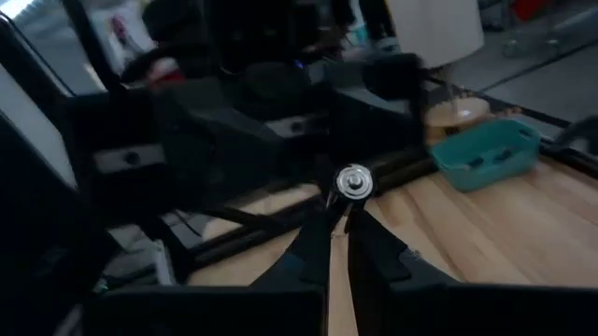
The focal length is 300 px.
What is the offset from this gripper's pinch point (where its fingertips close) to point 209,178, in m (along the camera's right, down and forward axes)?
(-0.049, -0.015, 0.017)

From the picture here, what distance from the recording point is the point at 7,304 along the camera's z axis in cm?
60.5

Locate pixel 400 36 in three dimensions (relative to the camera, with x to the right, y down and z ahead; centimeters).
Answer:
(20.0, -27.0, 61.4)

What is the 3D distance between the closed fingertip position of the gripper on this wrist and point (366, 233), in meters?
0.03

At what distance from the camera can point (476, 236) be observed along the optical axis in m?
0.44

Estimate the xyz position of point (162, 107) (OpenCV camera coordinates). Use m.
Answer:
(-0.058, -0.026, 0.126)

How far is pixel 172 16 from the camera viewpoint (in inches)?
7.95

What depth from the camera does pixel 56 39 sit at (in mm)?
3633

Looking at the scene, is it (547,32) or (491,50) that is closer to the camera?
(547,32)

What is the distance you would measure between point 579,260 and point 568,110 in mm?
2154

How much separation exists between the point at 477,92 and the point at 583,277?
9.006 feet

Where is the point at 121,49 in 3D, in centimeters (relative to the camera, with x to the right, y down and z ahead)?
(-128.0, -85.4, 214.3)

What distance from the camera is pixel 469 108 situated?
27.25 inches

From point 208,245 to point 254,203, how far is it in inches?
6.66

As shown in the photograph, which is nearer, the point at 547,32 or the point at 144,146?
the point at 144,146

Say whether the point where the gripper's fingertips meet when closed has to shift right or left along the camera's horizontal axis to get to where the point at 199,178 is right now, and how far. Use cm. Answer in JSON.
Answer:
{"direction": "left", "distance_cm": 5.4}

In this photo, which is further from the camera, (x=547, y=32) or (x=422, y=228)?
(x=547, y=32)

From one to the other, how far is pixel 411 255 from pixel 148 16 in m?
0.23

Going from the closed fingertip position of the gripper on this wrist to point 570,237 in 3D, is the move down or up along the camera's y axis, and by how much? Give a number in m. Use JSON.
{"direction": "down", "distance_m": 0.067}

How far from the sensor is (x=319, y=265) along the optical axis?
0.07 m

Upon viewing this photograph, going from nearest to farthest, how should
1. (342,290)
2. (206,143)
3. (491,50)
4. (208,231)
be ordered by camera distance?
(206,143) < (342,290) < (208,231) < (491,50)

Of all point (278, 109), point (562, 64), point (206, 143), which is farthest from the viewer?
point (562, 64)

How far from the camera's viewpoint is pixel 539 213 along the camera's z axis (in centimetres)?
42.7

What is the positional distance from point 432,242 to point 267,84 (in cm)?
40.3

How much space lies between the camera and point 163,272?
0.59 meters

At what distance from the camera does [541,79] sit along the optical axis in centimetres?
238.1

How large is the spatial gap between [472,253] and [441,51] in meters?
0.39
